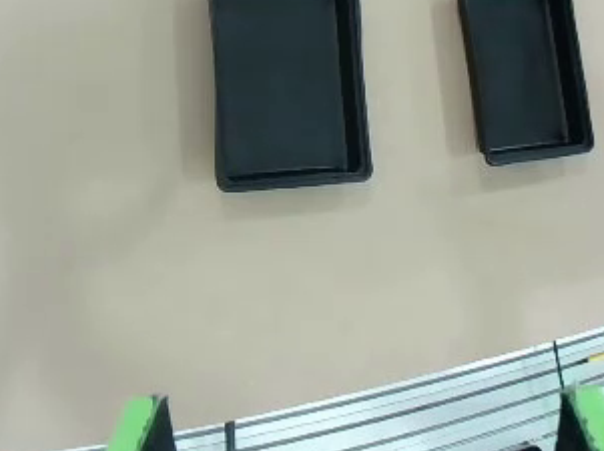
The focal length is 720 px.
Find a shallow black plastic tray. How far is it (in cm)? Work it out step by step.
Location: (291, 127)
Opposite edges: (215, 81), (361, 74)
Span in pixels = √((361 − 215)² + (81 − 74)²) = 146 px
Physical span ≈ 13.0 cm
Depth = focal length × physical span ÷ span in pixels = 720 × 13.0 ÷ 146 = 64.1 cm
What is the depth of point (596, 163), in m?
0.777
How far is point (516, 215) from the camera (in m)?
0.734
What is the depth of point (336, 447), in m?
0.802
